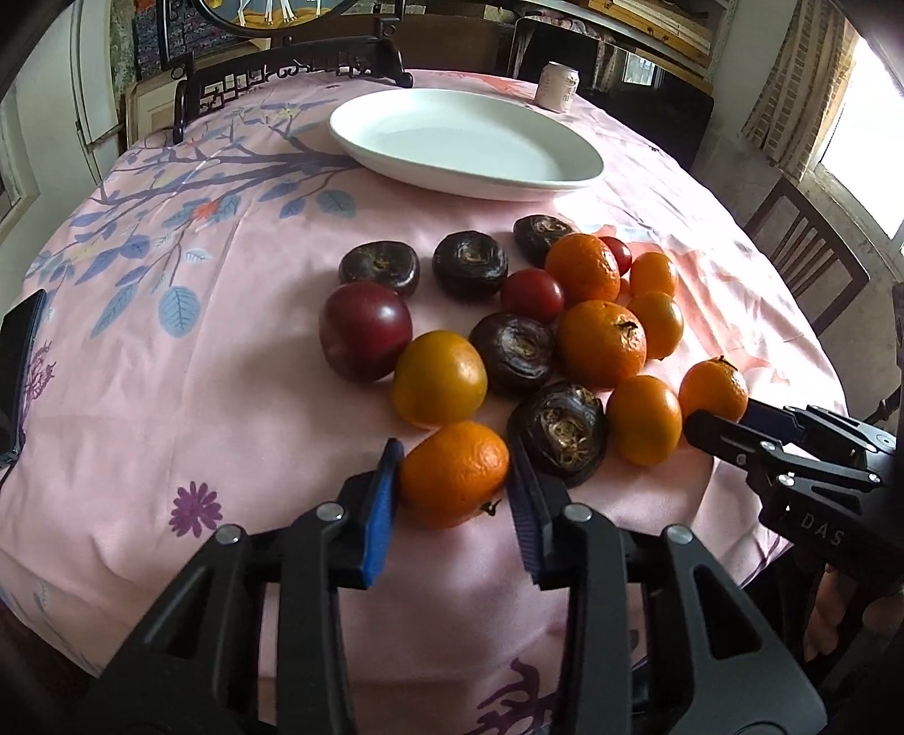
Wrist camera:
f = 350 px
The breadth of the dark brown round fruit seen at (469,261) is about 39 millimetres.
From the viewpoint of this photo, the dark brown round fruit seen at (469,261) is 173 millimetres away.
